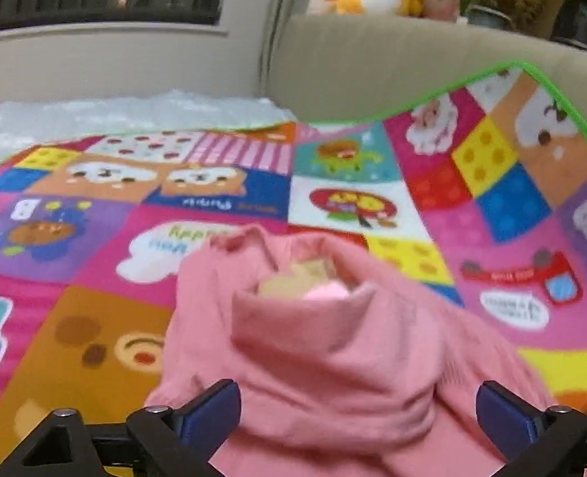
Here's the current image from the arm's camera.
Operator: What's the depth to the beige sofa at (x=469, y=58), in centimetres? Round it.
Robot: Roughly 63 cm.
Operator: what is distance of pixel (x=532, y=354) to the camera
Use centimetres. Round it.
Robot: The camera is 35 cm from pixel (x=532, y=354).
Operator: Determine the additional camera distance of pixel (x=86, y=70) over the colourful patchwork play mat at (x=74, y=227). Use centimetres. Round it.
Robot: By about 141 cm.
